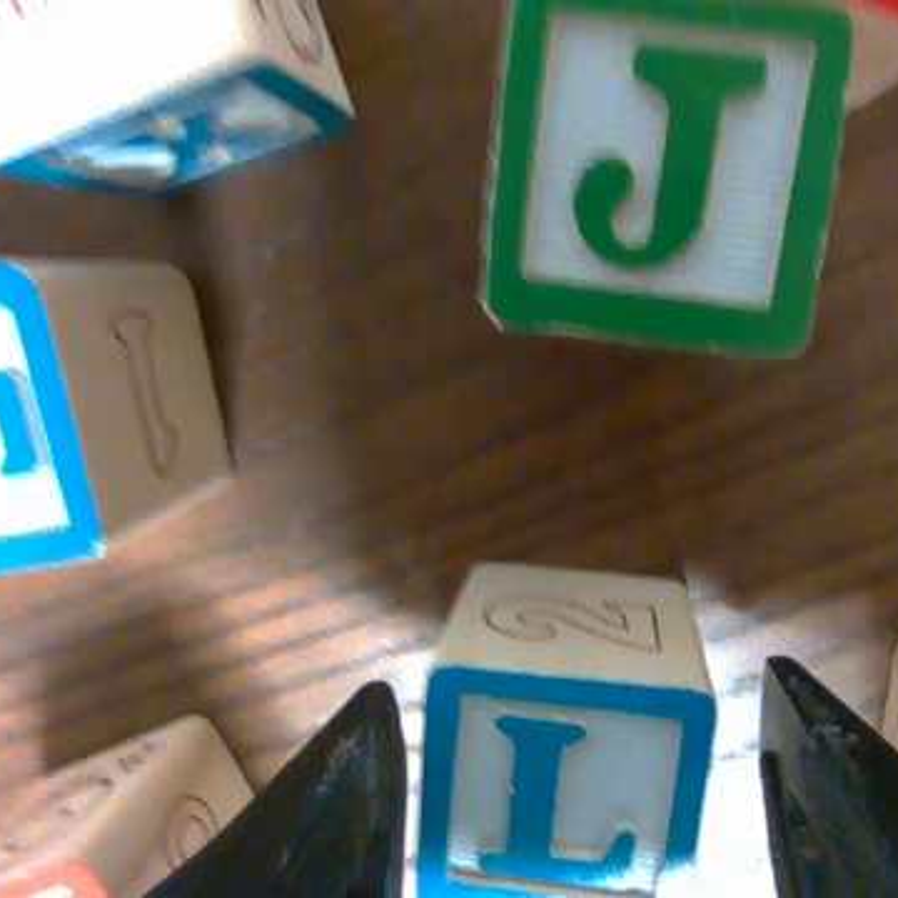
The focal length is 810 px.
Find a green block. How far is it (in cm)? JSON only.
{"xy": [669, 125], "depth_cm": 7.0}
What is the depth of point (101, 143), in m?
0.079
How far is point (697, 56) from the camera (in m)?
0.069
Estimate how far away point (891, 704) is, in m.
0.110
